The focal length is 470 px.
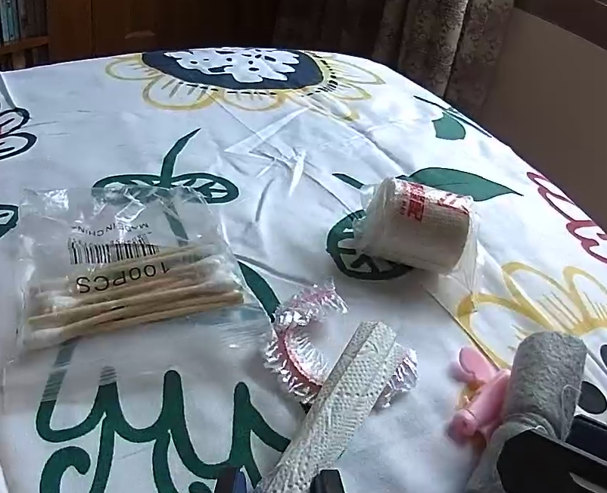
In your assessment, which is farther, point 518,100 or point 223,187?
point 518,100

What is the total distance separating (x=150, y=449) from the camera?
12.2 cm

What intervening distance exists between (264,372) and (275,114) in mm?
212

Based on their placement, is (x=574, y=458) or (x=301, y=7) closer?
(x=574, y=458)

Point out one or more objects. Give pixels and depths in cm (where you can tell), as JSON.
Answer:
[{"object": "bagged bandage roll", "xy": [419, 223], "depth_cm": 19.0}, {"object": "pink-fringed plastic packet", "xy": [306, 340], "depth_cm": 16.4}, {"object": "white mesh gauze strip", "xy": [336, 408]}]

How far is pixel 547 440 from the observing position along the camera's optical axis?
10.3cm

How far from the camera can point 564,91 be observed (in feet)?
3.34

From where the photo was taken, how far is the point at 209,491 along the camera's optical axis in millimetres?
115

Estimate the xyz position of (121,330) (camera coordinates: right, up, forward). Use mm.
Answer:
(-63, -27, 152)

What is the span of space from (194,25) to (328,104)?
4.829 ft

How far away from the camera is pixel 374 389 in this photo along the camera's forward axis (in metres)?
0.14

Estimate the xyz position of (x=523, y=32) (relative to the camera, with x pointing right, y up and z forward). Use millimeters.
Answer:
(587, 618, 1079)

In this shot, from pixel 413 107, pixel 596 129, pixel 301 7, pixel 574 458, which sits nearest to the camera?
pixel 574 458

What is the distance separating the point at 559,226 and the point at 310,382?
23.2 cm

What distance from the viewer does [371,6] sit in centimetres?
132.3

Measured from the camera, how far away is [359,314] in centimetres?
18.2

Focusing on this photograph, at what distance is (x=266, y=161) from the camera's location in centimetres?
26.0

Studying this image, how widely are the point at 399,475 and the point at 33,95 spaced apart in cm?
34.2
